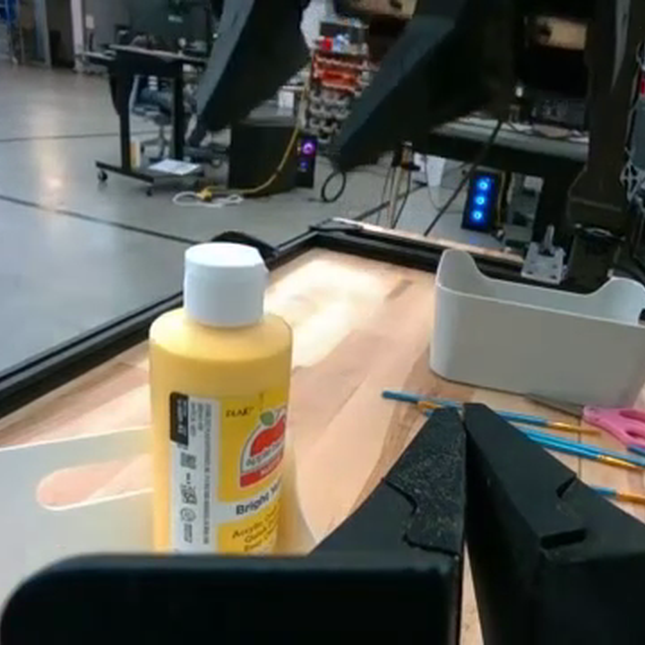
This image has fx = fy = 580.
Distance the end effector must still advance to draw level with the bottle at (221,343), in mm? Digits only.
79
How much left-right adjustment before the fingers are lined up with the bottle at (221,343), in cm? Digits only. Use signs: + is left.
+6.9
